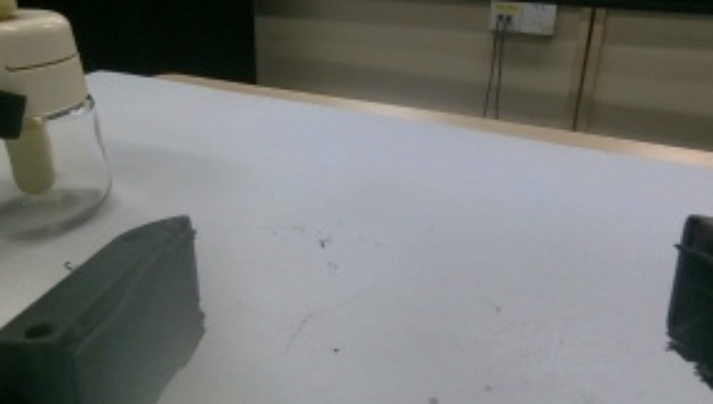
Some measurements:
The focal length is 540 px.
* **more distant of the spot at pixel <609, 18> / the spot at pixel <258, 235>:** spot at pixel <609, 18>
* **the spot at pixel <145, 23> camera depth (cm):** 116.9
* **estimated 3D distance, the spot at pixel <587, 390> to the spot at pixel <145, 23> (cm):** 119.4
